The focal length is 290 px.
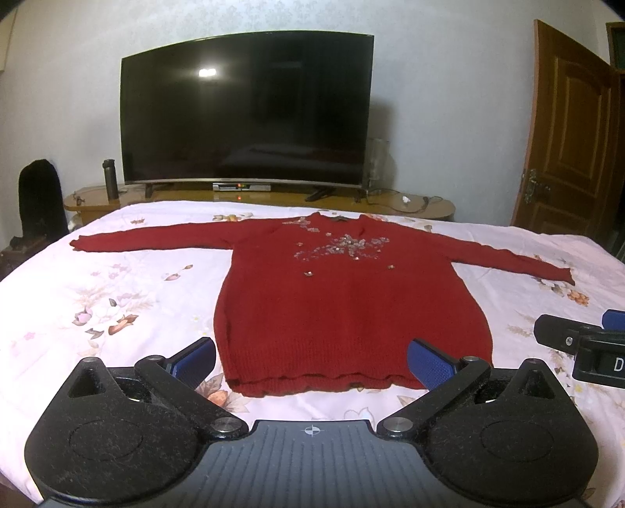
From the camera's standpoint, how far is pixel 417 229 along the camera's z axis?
71.8 cm

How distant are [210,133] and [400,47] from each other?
1.03 meters

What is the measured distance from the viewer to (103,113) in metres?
1.28

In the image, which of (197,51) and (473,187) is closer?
(197,51)

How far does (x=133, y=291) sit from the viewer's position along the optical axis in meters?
0.41

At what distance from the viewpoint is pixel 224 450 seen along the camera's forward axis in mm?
52

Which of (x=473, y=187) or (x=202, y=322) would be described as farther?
(x=473, y=187)

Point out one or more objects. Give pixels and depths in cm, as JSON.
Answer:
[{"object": "red sweater", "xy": [351, 301], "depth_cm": 42.7}, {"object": "television", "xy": [246, 110], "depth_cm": 108.9}, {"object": "dark flask", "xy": [110, 178], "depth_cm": 114.1}, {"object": "flowered bedsheet", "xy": [117, 297], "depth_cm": 39.1}, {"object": "beaded decoration", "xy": [340, 246], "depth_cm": 61.3}]

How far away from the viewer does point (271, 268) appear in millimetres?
502

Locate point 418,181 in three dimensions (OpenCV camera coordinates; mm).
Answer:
(556, -480, 1471)

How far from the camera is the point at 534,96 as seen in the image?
3.404ft

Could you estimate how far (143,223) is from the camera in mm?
655

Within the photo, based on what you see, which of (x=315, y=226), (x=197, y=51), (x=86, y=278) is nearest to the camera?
(x=86, y=278)

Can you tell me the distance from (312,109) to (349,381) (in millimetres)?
1108

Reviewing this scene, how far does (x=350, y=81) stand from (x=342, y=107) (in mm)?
120

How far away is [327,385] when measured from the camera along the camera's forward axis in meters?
0.29

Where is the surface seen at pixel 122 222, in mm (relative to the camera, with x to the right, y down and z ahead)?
(-512, -129, 654)

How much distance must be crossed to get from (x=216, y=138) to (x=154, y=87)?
1.415 ft
